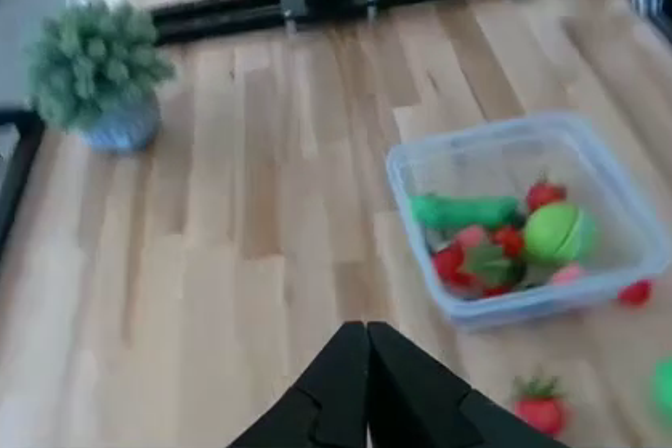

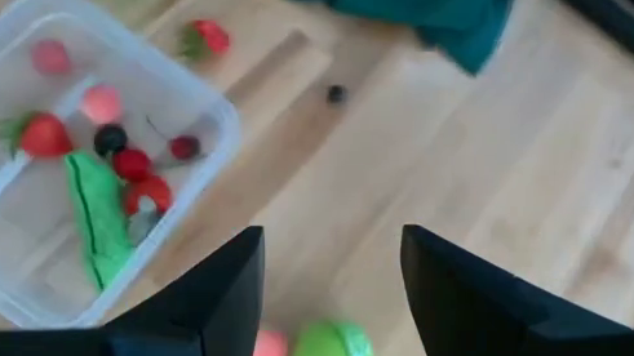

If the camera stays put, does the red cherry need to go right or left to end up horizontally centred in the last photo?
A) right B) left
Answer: A
